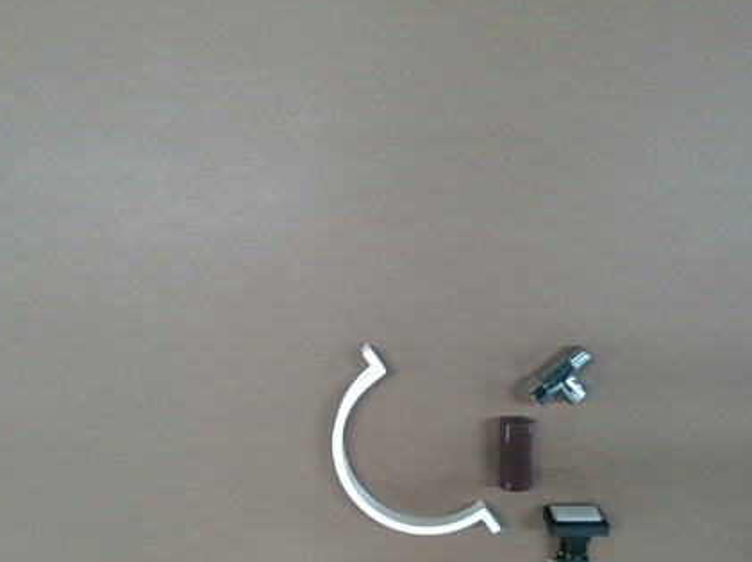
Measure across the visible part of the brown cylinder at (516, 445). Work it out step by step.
Real size ≈ 6.4 cm
Edges: (515, 490), (517, 416)
Apparent size = √((517 - 515)² + (490 - 416)²) = 74 px
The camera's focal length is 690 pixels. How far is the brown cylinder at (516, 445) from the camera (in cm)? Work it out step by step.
Depth = focal length × real size / apparent size = 690 × 6.4 / 74 = 59.7 cm
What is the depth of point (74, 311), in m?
0.622
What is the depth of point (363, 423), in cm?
62.3
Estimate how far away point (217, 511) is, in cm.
64.2
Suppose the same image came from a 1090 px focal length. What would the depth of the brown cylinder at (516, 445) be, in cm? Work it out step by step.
Depth = focal length × real size / apparent size = 1090 × 6.4 / 74 = 94.3 cm
